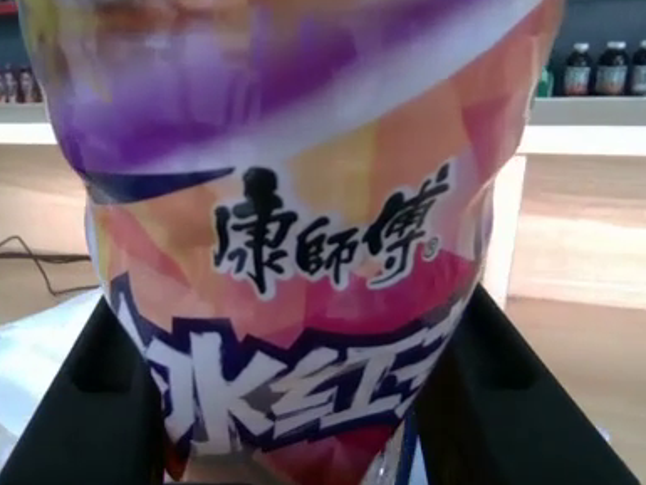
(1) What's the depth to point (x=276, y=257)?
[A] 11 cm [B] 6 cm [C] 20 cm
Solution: B
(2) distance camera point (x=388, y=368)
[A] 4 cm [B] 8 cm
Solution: B
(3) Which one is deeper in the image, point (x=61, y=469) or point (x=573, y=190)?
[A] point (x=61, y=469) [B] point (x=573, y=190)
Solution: B
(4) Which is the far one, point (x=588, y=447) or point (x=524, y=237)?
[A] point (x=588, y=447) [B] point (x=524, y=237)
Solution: B
